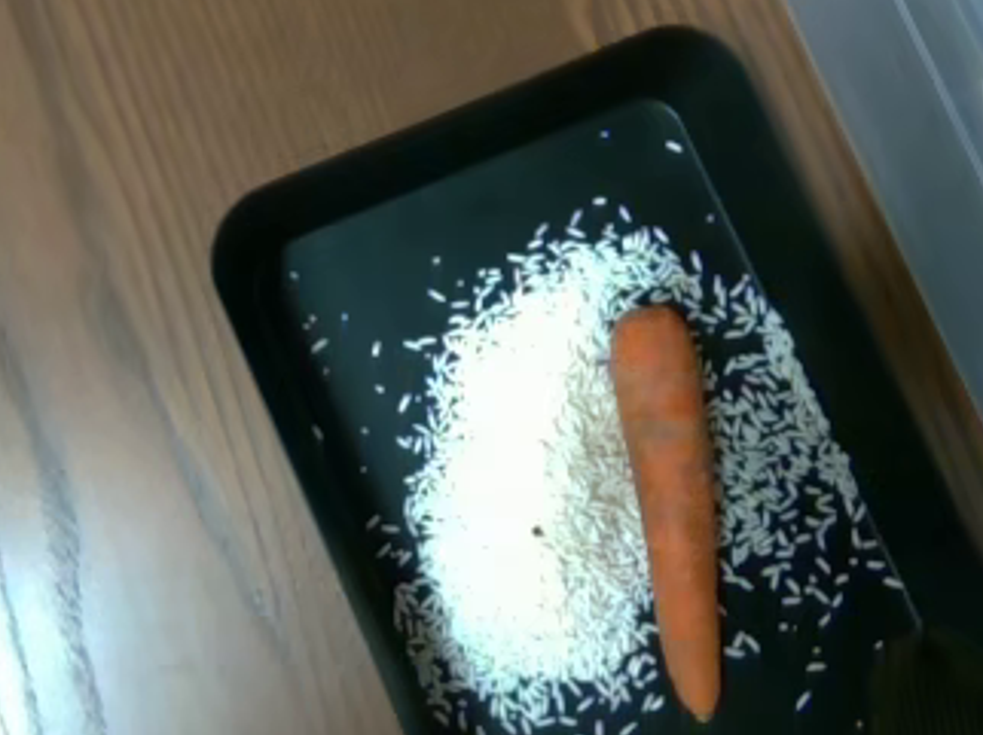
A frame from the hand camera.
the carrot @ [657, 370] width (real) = 24 mm
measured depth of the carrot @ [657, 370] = 325 mm
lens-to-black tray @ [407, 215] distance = 353 mm
